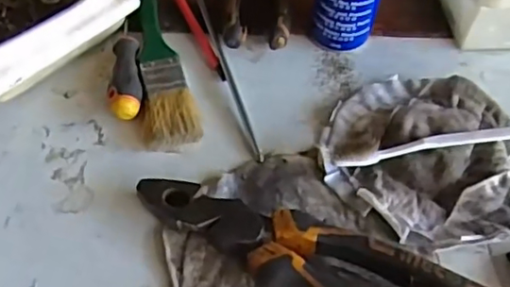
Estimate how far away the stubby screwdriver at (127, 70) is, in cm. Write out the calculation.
Opposite edges: (125, 20), (124, 120)
Real span across the view ≈ 8.0 cm
Apparent span = √((125 − 124)² + (120 − 20)²) = 100 px
Focal length ≈ 590 px
Depth = focal length × real span / apparent span = 590 × 8.0 / 100 = 47.2 cm
